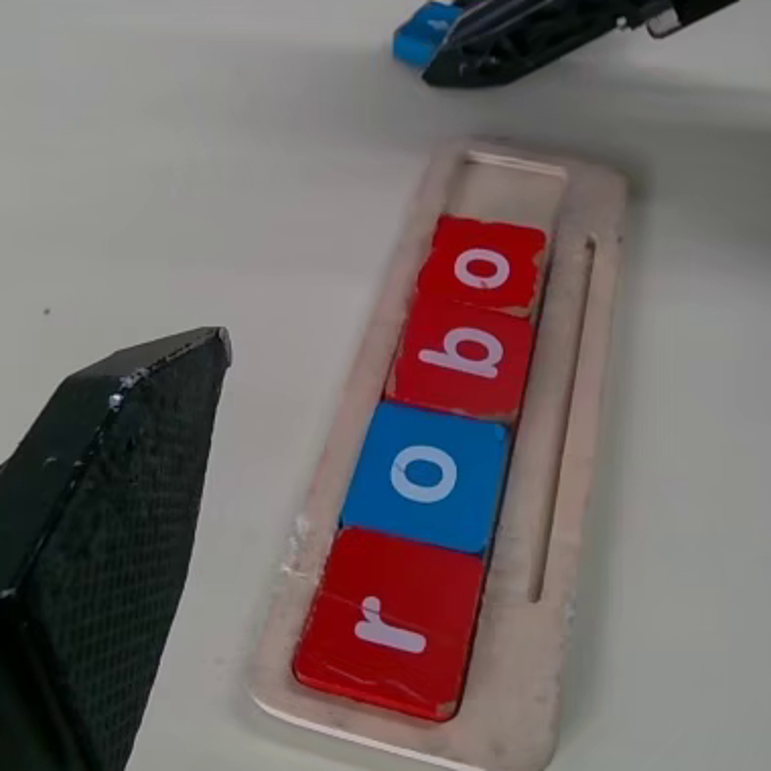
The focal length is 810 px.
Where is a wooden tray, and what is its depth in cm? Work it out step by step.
Pixel: (577, 479)
Edges: (335, 417), (592, 485)
Apparent size = sqrt((592 - 335)**2 + (485 - 417)**2) = 266 px
Physical size ~ 6.0 cm
Depth = focal length * physical size / apparent size = 810 * 6.0 / 266 = 18.3 cm
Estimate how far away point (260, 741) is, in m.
0.145
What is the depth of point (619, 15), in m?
0.235
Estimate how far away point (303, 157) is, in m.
0.243
